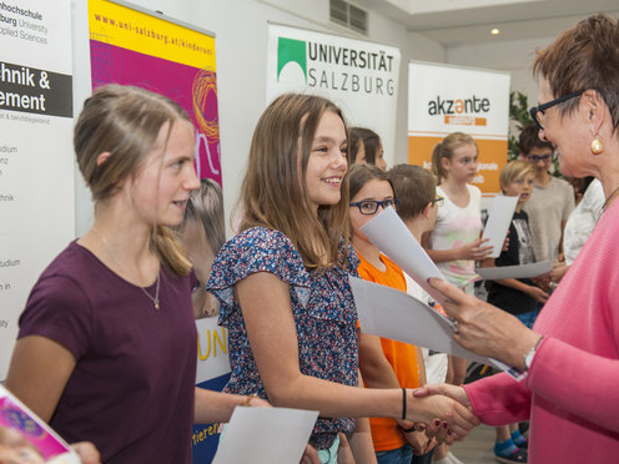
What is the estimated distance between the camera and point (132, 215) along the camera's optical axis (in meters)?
1.20

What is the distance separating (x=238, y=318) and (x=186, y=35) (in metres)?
1.78

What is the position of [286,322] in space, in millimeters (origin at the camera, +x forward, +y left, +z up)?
(1371, 51, -203)

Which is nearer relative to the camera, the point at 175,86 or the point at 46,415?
the point at 46,415

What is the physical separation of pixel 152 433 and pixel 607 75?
1.09 m

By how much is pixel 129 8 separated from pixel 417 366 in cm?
181

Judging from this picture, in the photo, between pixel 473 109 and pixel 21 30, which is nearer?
pixel 21 30

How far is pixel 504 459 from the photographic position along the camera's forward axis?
3.85 meters

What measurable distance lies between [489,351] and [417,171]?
1788 millimetres

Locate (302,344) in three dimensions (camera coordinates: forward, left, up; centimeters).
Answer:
(148, 2, -27)

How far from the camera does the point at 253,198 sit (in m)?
1.59

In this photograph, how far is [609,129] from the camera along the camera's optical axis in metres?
1.16

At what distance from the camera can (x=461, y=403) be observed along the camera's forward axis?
5.29 ft

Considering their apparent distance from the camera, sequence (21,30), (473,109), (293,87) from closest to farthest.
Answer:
(21,30)
(293,87)
(473,109)

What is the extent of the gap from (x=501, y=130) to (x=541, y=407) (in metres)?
4.40

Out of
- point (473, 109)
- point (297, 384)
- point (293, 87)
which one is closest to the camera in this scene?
point (297, 384)

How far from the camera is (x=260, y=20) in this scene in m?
4.92

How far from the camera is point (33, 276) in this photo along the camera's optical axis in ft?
7.12

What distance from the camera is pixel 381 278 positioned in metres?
2.15

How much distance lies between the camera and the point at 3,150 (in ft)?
6.79

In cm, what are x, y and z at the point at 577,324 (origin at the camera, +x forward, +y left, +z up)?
(108, -48, -17)

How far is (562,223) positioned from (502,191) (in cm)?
54

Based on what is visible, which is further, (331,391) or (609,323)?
(331,391)
